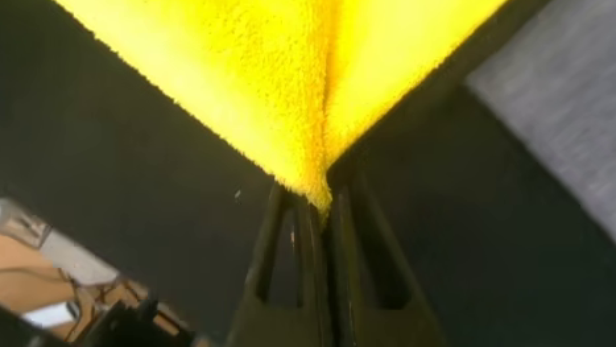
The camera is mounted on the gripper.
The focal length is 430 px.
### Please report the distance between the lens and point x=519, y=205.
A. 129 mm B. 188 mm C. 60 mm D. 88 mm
B. 188 mm

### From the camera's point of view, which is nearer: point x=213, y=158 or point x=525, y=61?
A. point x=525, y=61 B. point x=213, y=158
A. point x=525, y=61

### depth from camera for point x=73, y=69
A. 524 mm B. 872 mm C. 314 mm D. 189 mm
D. 189 mm

